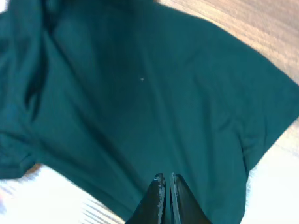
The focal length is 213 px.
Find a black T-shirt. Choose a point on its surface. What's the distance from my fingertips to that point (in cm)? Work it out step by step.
Where the fingertips would meet: at (171, 183), depth ≈ 9.5 cm
Black T-shirt: at (142, 92), depth ≈ 38.6 cm
Forward = object depth - fingertip depth = 38.6 - 9.5 = 29.1 cm
Right of the fingertips ≈ -5.5 cm
Down from the fingertips ≈ -5.8 cm
Straight-line distance = √(forward² + right² + down²) = √(29.1² + (-5.5)² + (-5.8)²) = 30.2 cm
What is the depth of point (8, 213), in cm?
34.5
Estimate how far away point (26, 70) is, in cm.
36.1
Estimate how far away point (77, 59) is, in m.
0.384
